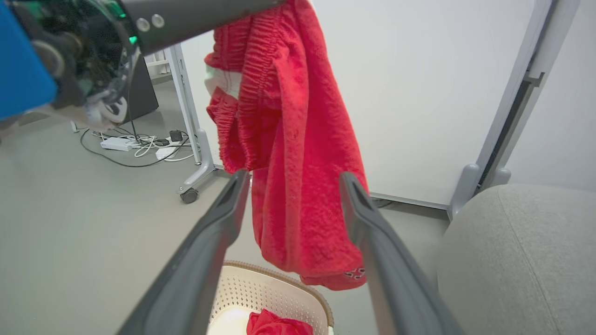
Query: Does the cloth at (298,140) lie farther from the camera than the spot at pixel (501,226)? (yes/no)
Result: No.
Query: Does the spot at pixel (499,314) or the spot at pixel (121,77) sit farther from the camera? Answer in a sentence.
Result: The farther one is the spot at pixel (499,314).
Query: Please report the distance between the lens and the spot at pixel (205,28). Measure in meters. Tell me briefly.
Result: Depth: 0.097 m.
Query: What's the z-distance of the spot at pixel (412,200) from the camera? Measure in meters. Answer in a sentence.
Result: It's about 0.764 m away.
Query: So how far is the cloth at (298,140) from the spot at pixel (212,176)? Measure in meters. Tell me briefly.
Result: Approximately 1.009 m.
Query: Along the viewing direction, how far away is the spot at pixel (291,51)? Measure in meters. Tell me briefly.
Result: Somewhere near 0.118 m.
